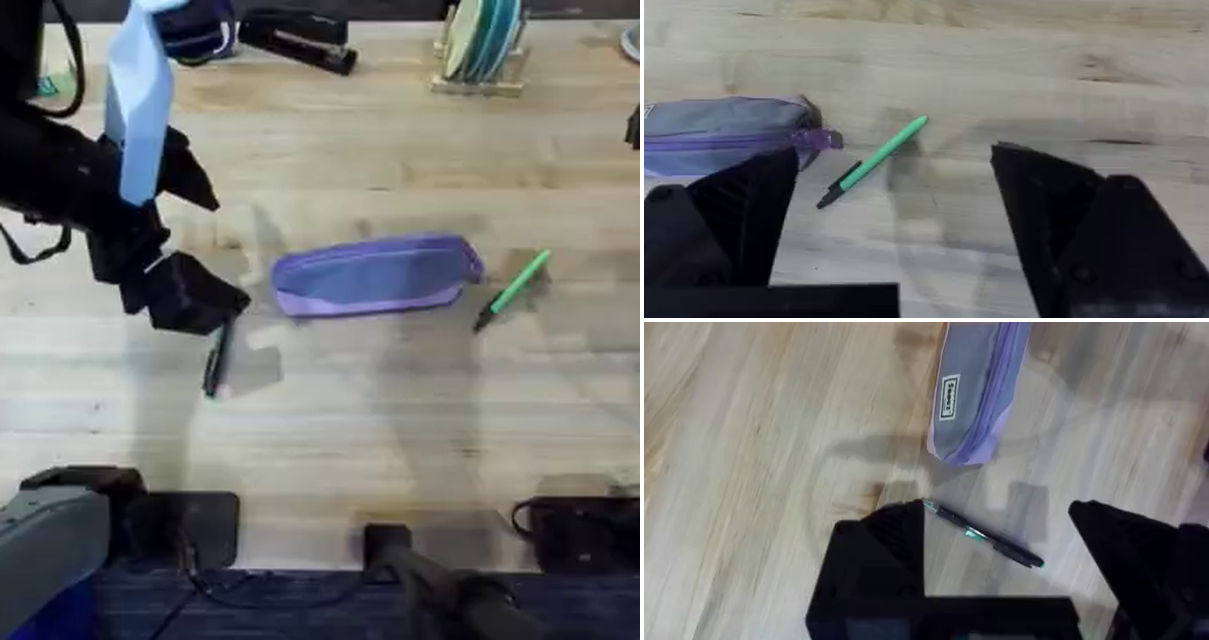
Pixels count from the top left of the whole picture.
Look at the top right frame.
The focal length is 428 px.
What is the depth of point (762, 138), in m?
0.368
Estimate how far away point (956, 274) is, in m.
0.426
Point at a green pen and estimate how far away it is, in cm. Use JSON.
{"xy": [872, 163], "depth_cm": 43.6}
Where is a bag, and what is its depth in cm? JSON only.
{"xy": [700, 135], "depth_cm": 36.2}
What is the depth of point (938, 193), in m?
0.433
